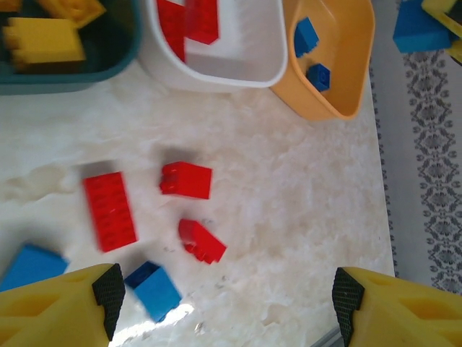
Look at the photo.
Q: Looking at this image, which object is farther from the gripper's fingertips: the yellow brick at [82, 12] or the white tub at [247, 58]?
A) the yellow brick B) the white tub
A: B) the white tub
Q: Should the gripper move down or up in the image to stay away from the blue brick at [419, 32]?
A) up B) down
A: B) down
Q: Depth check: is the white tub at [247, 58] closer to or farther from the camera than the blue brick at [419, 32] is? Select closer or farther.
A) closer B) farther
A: B) farther
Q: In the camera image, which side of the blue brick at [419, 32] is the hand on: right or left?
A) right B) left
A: B) left
